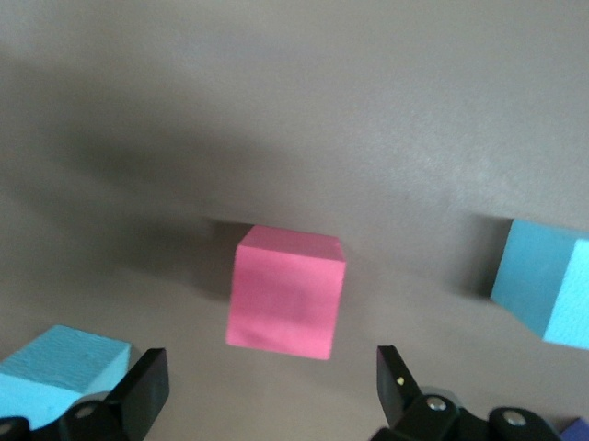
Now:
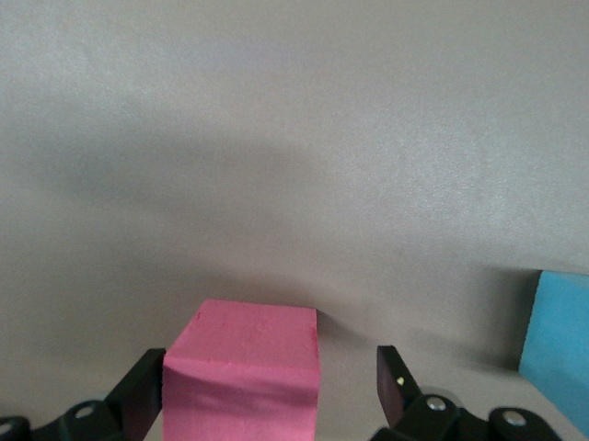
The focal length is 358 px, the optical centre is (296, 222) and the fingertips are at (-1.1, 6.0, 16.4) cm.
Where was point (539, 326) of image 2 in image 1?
[510, 263]
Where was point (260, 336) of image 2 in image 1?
[302, 246]
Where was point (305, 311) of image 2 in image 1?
[330, 237]
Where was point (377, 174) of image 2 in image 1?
[391, 136]
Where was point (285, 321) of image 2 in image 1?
[315, 240]
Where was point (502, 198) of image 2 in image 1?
[487, 161]
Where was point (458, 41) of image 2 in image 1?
[461, 38]
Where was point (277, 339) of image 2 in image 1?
[312, 247]
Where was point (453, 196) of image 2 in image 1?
[449, 157]
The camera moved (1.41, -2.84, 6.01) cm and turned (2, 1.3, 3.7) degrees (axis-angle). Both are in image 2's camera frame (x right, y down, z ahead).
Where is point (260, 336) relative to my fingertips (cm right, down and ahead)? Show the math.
Same point in image 1: (302, 246)
Lens distortion: small
Without the rotation = (302, 246) rotated by (-2, -1.3, -3.7) degrees = (296, 258)
Parallax in y = 258 - 336 = -78 px
Pixels from centre = 258 - 222 = 36 px
Depth = (focal length · move down - pixels from centre · move ahead) / parallax = (358 · (-2.84) - 36 · 6.01) / (-78) = (-1016.72 - 216.36) / (-78) = -1233.08 / (-78) = 15.8 cm
Right of the camera = (x - centre x) · depth / focal length = (260 - 296) · 15.8 / 358 = -1.6 cm
Down from the camera = (y - centre y) · depth / focal length = (336 - 222) · 15.8 / 358 = 5.0 cm
From the fingertips = (right, down, depth) - fingertips = (-1.6, 5.0, 15.8) - (-1.1, 6.0, 16.4) = (-0.5, -1.0, -0.6) cm
If I closed now, would that point be between the fingertips? yes
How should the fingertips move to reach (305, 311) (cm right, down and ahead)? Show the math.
Same point in image 1: (330, 237)
Lens distortion: small
Without the rotation = (330, 237) rotated by (-2, -1.3, -3.7) degrees = (323, 248)
Parallax in y = 248 - 311 = -63 px
Pixels from centre = 248 - 222 = 26 px
Depth = (focal length · move down - pixels from centre · move ahead) / parallax = (358 · (-2.84) - 26 · 6.01) / (-63) = (-1016.72 - 156.26) / (-63) = -1172.98 / (-63) = 18.6 cm
Right of the camera = (x - centre x) · depth / focal length = (305 - 296) · 18.6 / 358 = 0.5 cm
Down from the camera = (y - centre y) · depth / focal length = (311 - 222) · 18.6 / 358 = 4.6 cm
From the fingertips = (right, down, depth) - fingertips = (0.5, 4.6, 18.6) - (-1.1, 6.0, 16.4) = (1.6, -1.4, 2.2) cm
If I closed now, would that point be between the fingertips? no
